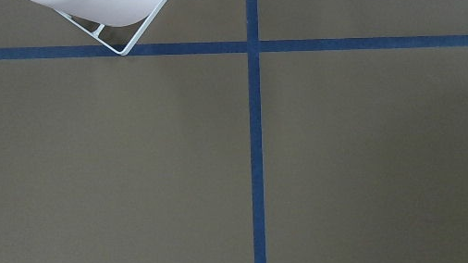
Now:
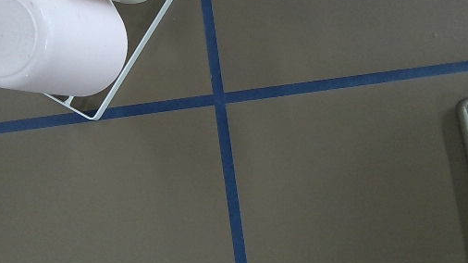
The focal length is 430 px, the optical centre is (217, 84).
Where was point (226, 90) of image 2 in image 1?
[261, 38]
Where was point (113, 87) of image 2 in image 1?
[144, 22]
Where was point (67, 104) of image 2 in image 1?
[95, 35]
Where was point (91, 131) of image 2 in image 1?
[117, 66]
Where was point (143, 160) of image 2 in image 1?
[169, 102]
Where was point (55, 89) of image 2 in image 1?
[92, 12]
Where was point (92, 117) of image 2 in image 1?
[119, 51]
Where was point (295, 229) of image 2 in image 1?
[317, 187]
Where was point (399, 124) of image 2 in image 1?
[438, 92]
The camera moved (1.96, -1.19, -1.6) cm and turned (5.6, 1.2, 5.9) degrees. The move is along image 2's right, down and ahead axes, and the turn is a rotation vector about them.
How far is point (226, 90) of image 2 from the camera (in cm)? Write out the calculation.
Same point in image 1: (261, 38)
Lens distortion: small
Corrected for the turn = (261, 38) rotated by (-5.6, -1.2, -5.9) degrees = (249, 76)
Parallax in x = 249 - 226 = 23 px
Pixels from centre = 249 - 217 = 32 px
Depth = (focal length * move right - pixels from centre * move ahead) / parallax = (430 * 1.96 - 32 * (-1.6)) / 23 = (842.8 - (-51.2)) / 23 = 894 / 23 = 38.9 cm
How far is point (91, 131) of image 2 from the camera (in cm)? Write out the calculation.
Same point in image 1: (117, 66)
Lens distortion: small
Corrected for the turn = (117, 66) rotated by (-5.6, -1.2, -5.9) degrees = (108, 119)
Parallax in x = 108 - 91 = 17 px
Pixels from centre = 108 - 217 = -109 px
Depth = (focal length * move right - pixels from centre * move ahead) / parallax = (430 * 1.96 - (-109) * (-1.6)) / 17 = (842.8 - 174.4) / 17 = 668.4 / 17 = 39.3 cm
